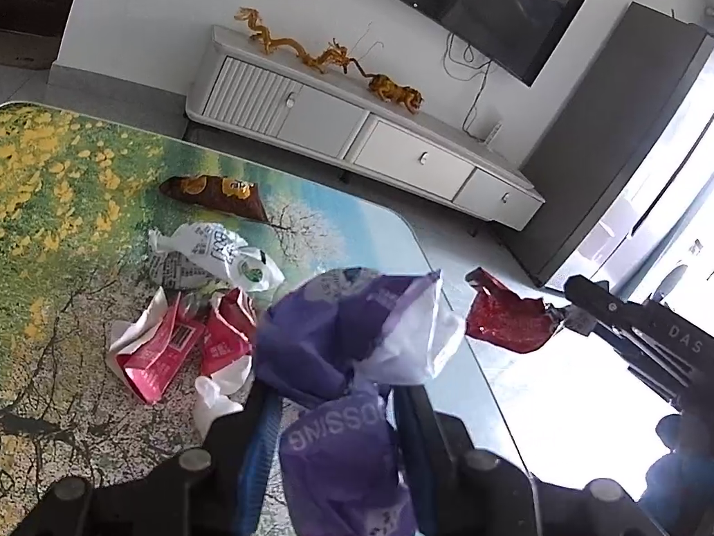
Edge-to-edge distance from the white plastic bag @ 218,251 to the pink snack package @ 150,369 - 3.2 cm
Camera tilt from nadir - 59°
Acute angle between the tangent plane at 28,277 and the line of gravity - 90°
